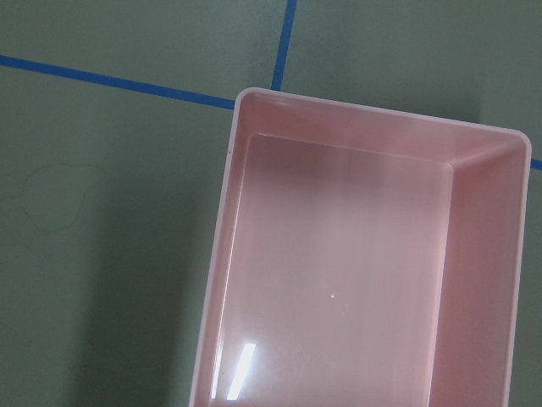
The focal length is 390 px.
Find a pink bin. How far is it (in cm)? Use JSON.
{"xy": [364, 275], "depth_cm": 40.1}
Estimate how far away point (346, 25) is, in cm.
42.4
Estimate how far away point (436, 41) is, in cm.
42.9
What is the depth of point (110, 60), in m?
0.406
